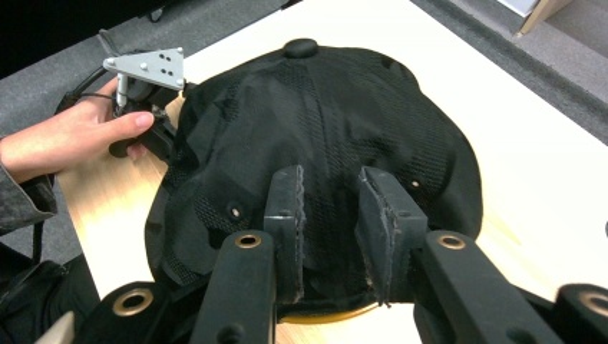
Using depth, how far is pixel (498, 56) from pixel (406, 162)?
Roughly 1457 millimetres

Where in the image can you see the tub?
Not in view

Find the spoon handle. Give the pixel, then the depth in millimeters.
Not in view

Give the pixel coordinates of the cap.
(323, 108)

